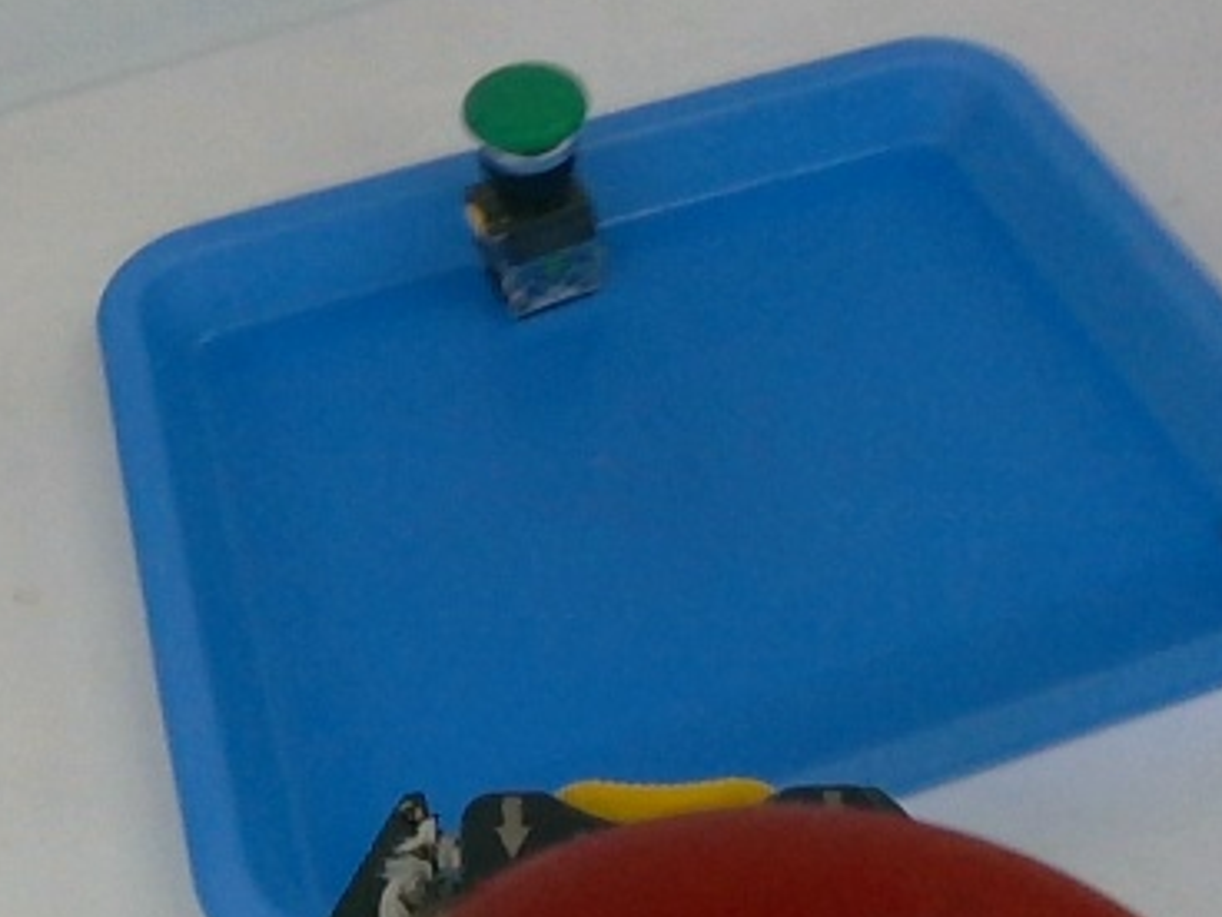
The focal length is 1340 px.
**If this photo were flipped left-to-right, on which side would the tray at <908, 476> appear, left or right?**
Left

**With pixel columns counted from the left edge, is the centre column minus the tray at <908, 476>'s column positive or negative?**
Negative

